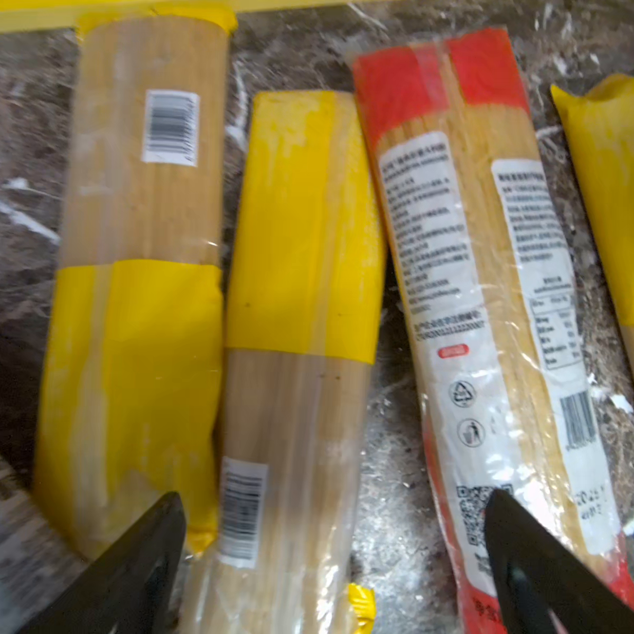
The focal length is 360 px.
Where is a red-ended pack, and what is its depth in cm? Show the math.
Position in the image: (481, 254)
Edge pixels: (413, 355), (576, 320)
Size in the image = √((576 − 413)² + (355 − 320)²) = 167 px
True size ≈ 7.6 cm
Distance from the camera = focal length × true size ÷ size in the image = 360 × 7.6 ÷ 167 = 16.4 cm
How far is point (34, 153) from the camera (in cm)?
19.8
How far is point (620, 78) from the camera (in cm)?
24.0
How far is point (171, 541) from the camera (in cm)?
8.8
